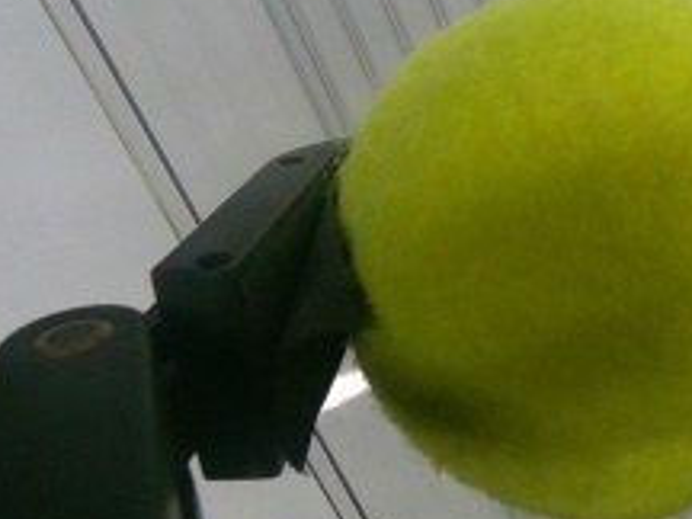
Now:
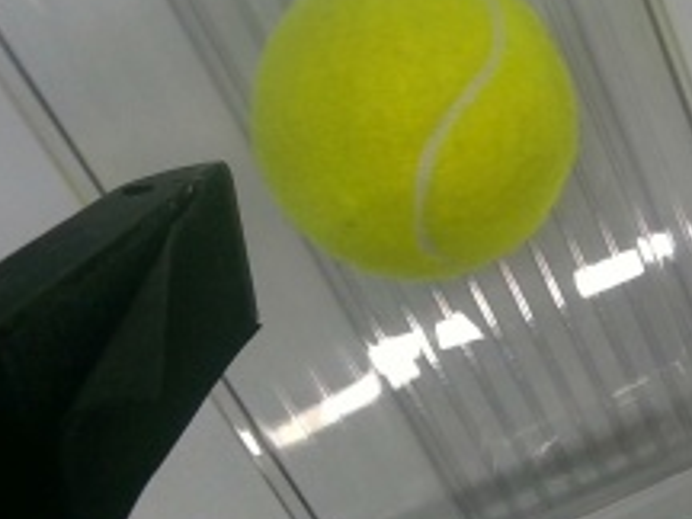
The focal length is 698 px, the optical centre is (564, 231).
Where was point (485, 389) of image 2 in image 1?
hidden
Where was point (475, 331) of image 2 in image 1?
hidden
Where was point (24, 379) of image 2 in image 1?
on the gripper
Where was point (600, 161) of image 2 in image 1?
out of view
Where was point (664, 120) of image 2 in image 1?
out of view
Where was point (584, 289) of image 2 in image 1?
hidden
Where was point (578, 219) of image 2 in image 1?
hidden
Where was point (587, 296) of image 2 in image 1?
hidden
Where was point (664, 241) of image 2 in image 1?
out of view
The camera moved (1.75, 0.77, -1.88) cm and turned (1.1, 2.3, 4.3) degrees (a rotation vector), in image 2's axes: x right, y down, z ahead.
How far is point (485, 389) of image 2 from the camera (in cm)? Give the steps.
In image 1: hidden, so can't triangulate
Depth by eye ≈ 18.2 cm
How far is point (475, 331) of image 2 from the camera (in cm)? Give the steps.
In image 1: hidden, so can't triangulate
Depth by eye ≈ 18.2 cm
